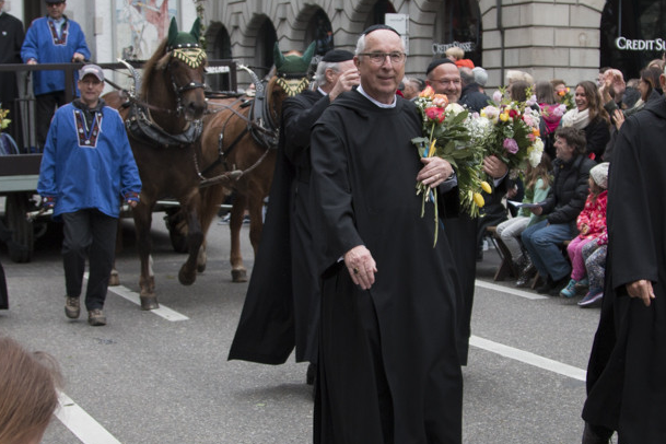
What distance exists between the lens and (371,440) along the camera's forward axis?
504cm

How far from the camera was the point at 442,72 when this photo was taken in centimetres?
818

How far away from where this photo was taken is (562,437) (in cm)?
645

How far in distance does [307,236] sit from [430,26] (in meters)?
24.3

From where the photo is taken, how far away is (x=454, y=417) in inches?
203

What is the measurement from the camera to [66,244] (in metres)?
9.82

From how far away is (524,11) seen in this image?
87.5 ft

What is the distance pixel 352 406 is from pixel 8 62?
10.0 meters

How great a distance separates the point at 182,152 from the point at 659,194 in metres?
6.42

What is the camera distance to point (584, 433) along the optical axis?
5.81m

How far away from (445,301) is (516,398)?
7.47 feet

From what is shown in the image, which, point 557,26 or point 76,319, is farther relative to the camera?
point 557,26

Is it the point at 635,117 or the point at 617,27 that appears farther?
the point at 617,27

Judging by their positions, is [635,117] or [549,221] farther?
[549,221]

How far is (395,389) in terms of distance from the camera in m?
5.05

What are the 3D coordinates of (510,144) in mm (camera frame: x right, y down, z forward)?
(1069, -468, 7292)

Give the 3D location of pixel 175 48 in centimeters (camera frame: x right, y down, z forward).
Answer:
(-148, -163, 1106)

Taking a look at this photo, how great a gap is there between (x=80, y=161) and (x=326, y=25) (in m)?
27.0

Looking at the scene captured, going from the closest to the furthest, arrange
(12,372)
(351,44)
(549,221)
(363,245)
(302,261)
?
(12,372) < (363,245) < (302,261) < (549,221) < (351,44)

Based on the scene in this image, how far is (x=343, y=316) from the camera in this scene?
5.21m

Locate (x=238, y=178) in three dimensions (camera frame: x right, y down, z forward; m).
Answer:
(-0.89, -0.41, 11.24)

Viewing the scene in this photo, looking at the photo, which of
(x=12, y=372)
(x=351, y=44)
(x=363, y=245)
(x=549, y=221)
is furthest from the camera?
(x=351, y=44)

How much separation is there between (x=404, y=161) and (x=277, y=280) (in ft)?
7.46
